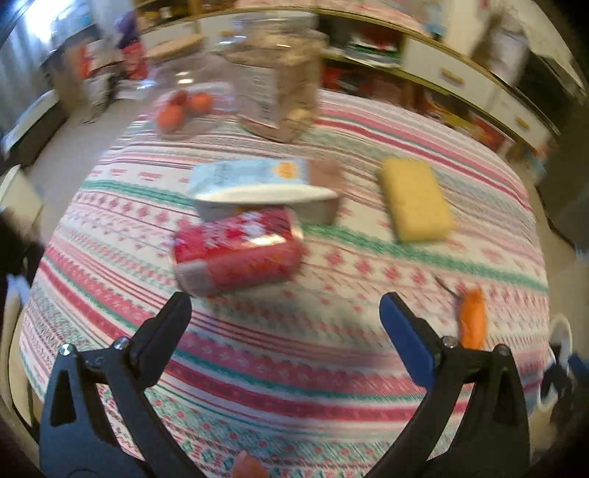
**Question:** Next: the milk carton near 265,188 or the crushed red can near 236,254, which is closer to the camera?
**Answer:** the crushed red can

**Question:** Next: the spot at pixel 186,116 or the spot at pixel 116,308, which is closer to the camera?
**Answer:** the spot at pixel 116,308

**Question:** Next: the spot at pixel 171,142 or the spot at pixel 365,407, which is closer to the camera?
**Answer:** the spot at pixel 365,407

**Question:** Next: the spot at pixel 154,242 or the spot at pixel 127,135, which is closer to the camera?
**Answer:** the spot at pixel 154,242

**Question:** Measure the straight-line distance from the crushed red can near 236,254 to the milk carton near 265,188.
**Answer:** 5.1 centimeters

